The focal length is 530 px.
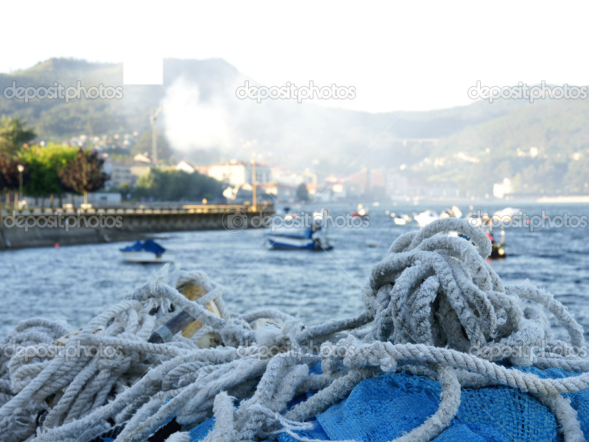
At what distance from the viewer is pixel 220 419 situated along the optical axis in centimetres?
174

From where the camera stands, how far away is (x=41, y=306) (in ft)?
68.8

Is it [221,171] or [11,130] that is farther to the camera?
[11,130]

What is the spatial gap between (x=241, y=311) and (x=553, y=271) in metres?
21.5

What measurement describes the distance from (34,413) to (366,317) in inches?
63.6

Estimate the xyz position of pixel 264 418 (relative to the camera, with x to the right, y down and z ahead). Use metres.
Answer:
(-0.10, 0.65, 1.72)

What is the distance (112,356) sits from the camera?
2.45 metres

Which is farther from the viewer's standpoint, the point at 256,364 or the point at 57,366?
the point at 57,366

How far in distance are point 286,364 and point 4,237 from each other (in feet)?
151

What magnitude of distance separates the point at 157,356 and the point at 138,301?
19.0 inches

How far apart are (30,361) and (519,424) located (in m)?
2.27

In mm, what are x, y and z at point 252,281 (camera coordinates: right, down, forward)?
(-2251, 3240, 28099)

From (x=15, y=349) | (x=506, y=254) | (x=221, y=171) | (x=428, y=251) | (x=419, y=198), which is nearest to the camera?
(x=428, y=251)

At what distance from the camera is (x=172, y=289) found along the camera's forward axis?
2.87 metres

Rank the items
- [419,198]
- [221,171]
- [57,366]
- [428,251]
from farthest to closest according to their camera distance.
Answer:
[419,198], [221,171], [57,366], [428,251]

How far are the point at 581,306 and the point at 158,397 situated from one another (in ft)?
70.8

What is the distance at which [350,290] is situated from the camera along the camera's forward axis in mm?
25493

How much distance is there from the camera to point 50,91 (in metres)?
17.6

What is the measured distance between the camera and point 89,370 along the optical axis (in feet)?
7.92

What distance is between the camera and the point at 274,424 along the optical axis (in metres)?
1.73

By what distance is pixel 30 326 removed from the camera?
3.22m

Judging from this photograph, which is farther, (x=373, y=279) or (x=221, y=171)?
(x=221, y=171)

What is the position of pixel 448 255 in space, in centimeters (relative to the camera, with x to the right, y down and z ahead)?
(57, 13, 195)
